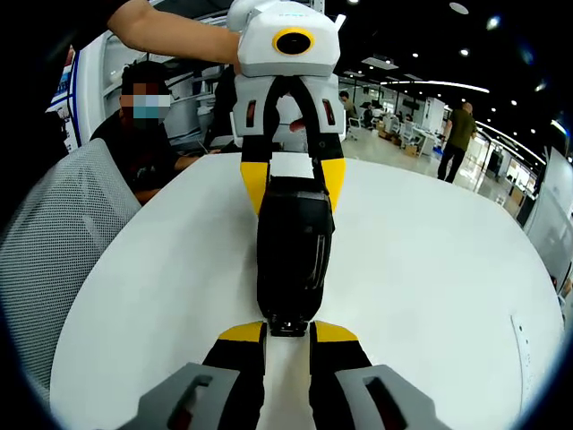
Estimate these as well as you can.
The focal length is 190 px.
the hook seen at (286, 327) distance to camera: 12.1 cm
distance from camera to the point at (320, 96): 12.8 cm
closest between the point at (387, 180) and the point at (170, 279): the point at (170, 279)
depth to the point at (279, 195): 10.8 cm
the point at (198, 219) distance from lens: 23.8 cm
the point at (179, 265) camera distance: 17.4 cm
distance camera to the point at (370, 120): 430.1 cm
straight-line distance the hook seen at (286, 327) to the point at (170, 279): 12.5 cm
